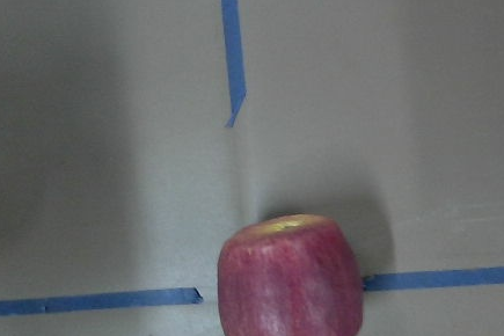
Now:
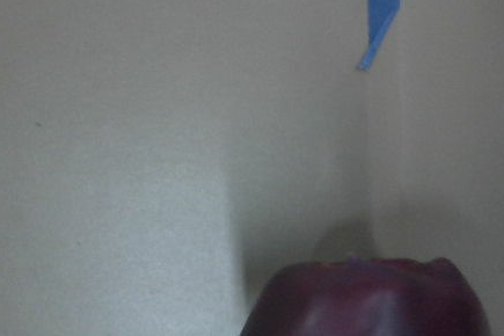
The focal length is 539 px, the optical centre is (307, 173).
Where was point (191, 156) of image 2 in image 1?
[143, 176]
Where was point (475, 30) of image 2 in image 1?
[286, 104]
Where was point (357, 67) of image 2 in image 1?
[227, 126]
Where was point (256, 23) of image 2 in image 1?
[174, 105]
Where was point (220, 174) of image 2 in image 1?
[159, 184]
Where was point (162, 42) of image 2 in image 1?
[126, 116]
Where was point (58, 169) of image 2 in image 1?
[73, 185]
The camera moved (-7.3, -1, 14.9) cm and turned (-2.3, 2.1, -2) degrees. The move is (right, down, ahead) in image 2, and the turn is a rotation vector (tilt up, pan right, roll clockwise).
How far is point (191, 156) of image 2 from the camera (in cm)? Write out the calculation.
Same point in image 1: (143, 176)
Lens distortion: small
Without the rotation = (143, 176) rotated by (2.3, -2.1, 2) degrees = (121, 148)
Disparity in x = 121 − 191 = -70 px
Pixels from centre = 121 − 307 = -186 px
Depth = (focal length × move right − pixels from centre × move ahead) / disparity = (539 × (-7.3) − (-186) × 14.9) / (-70) = (-3934.7 − (-2771.4)) / (-70) = -1163.3 / (-70) = 16.6 cm
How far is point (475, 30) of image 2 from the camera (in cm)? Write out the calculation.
Same point in image 1: (286, 104)
Lens distortion: small
Without the rotation = (286, 104) rotated by (2.3, -2.1, 2) degrees = (269, 81)
Disparity in x = 269 − 475 = -206 px
Pixels from centre = 269 − 307 = -38 px
Depth = (focal length × move right − pixels from centre × move ahead) / disparity = (539 × (-7.3) − (-38) × 14.9) / (-206) = (-3934.7 − (-566.2)) / (-206) = -3368.5 / (-206) = 16.4 cm
